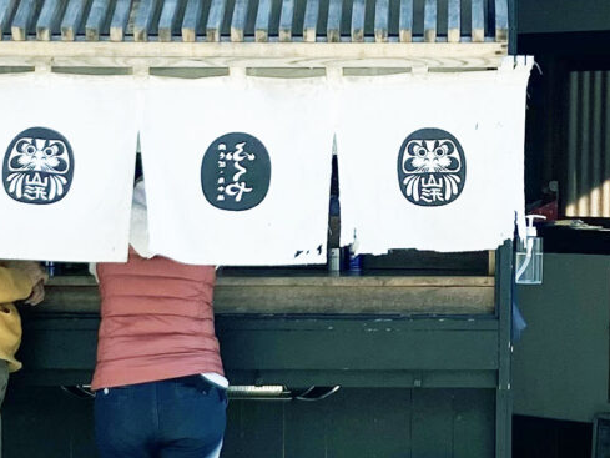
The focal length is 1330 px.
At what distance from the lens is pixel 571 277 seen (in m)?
9.29

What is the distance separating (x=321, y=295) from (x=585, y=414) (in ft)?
11.0

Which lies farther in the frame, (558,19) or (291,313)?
(558,19)

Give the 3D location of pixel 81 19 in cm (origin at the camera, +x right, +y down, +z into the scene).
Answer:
(-105, -99, 627)

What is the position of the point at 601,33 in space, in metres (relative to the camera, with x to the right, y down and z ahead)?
(2.08, -1.37, 9.25)

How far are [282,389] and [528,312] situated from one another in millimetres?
3093

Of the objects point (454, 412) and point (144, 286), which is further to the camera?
point (454, 412)

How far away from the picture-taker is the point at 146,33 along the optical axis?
614 cm

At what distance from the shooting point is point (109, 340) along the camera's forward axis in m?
5.82

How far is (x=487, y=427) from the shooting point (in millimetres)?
6868

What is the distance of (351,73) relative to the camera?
253 inches

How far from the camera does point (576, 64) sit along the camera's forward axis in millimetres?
9554

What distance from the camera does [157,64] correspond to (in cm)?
615

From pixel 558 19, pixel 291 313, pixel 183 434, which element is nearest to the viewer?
pixel 183 434

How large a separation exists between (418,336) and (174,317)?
1.30 metres

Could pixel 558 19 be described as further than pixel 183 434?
Yes

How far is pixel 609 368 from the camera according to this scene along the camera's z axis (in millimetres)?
9182

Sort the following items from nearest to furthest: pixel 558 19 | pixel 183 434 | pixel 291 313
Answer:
pixel 183 434
pixel 291 313
pixel 558 19

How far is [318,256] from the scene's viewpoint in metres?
6.06

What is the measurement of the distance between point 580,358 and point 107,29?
15.0ft

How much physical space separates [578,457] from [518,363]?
775 millimetres

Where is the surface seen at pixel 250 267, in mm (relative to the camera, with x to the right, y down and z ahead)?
(-291, 205, 7033)

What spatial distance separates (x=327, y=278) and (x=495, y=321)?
88cm
